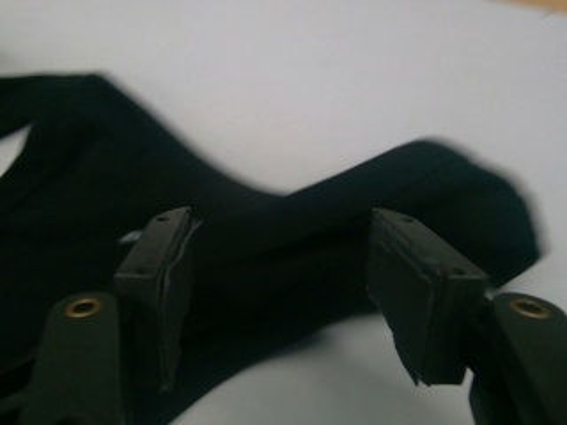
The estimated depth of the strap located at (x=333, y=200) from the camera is 14.5 centimetres.
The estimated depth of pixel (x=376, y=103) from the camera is 18.1 centimetres.
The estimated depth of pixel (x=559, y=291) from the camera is 13.8 centimetres.
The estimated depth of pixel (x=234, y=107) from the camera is 17.9 centimetres.
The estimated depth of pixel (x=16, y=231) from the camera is 14.0 centimetres.
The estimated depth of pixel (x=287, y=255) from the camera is 13.1 centimetres.
